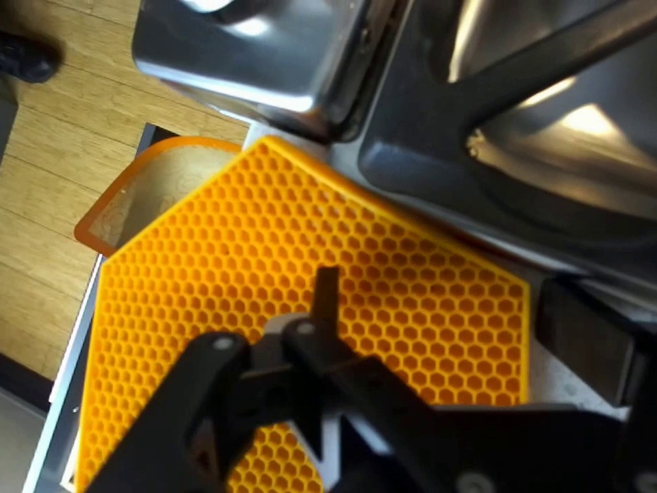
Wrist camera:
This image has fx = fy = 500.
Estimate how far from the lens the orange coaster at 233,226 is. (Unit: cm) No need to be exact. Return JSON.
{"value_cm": 18}
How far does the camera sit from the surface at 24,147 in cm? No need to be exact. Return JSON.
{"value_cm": 130}
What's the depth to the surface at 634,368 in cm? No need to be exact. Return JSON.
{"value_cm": 10}
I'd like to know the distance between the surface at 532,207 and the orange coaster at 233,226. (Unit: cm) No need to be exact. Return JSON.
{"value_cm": 10}
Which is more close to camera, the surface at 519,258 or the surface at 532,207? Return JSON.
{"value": "surface at 532,207"}
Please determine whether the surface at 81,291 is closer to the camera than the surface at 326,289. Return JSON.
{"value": false}
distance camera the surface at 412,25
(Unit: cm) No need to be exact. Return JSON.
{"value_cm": 13}
